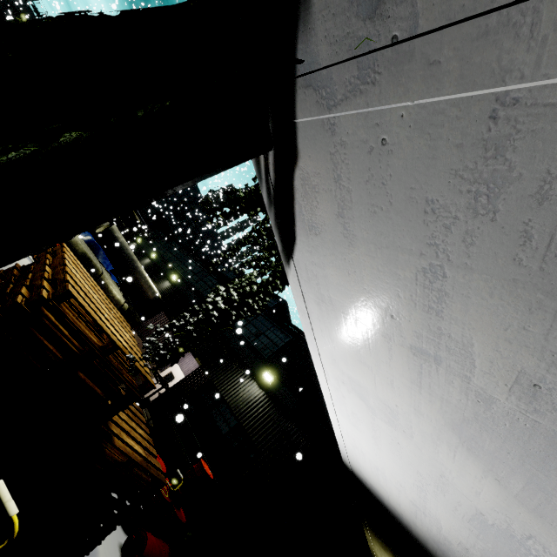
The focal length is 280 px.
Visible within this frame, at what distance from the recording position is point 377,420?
4.11 meters

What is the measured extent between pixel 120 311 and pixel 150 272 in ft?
16.7

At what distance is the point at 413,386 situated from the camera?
289 centimetres

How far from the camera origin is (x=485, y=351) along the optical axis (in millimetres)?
1963

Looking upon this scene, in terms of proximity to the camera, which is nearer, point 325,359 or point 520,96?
point 520,96

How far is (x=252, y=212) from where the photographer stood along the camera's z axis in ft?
11.0

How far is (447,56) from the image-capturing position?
1276 mm

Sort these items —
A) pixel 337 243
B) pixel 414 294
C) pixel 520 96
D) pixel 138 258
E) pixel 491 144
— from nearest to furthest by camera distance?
1. pixel 520 96
2. pixel 491 144
3. pixel 414 294
4. pixel 337 243
5. pixel 138 258

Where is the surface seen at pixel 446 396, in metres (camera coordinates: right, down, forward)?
(1.54, 1.09, 2.56)

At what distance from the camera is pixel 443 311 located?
6.79 feet

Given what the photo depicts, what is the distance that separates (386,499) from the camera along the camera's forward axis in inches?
231

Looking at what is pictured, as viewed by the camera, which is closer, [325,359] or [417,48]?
[417,48]

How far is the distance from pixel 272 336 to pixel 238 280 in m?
9.74

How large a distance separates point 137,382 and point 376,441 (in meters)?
14.8

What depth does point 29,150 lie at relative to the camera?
4.98 ft

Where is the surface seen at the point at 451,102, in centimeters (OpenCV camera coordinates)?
(84, -86, 136)

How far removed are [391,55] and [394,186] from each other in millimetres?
705

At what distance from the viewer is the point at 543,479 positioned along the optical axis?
2.16 meters

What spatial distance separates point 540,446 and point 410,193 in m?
2.06

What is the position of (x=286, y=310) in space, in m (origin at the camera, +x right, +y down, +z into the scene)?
(0.58, 2.24, 19.66)

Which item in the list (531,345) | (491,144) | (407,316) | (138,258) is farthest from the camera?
(138,258)

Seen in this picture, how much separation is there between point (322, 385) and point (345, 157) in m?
4.37

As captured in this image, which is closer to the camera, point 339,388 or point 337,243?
point 337,243
